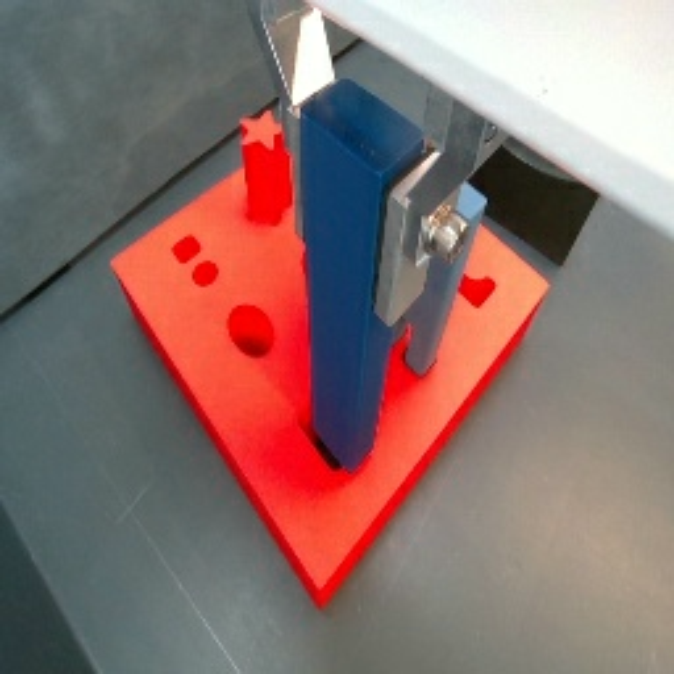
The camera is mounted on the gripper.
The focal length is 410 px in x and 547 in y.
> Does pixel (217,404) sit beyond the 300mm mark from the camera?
no
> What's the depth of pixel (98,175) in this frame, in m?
The depth is 0.368m.
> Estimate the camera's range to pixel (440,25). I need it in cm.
That's 7.3cm.
